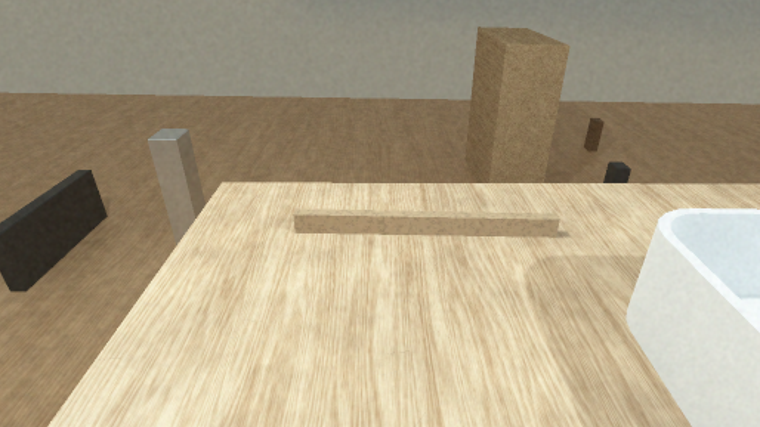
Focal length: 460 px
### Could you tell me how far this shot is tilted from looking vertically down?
63°

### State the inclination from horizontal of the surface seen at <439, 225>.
88°

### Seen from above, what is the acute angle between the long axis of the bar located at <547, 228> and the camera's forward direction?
88°

